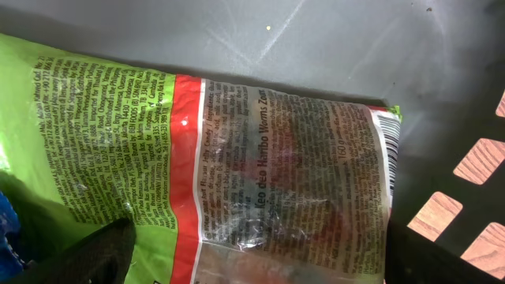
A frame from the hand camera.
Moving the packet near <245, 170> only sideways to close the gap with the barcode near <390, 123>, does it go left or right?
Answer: right
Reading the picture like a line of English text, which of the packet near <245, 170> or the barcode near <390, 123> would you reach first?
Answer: the packet
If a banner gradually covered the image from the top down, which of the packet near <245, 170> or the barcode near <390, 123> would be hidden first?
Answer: the barcode
